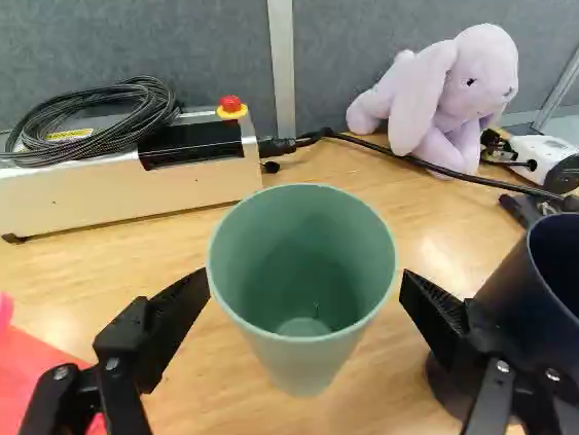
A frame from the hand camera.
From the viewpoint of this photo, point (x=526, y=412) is 4 in away.
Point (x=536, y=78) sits 24 in from the camera.
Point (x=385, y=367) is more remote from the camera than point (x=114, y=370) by 4 in.
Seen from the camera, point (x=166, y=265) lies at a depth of 12 in.
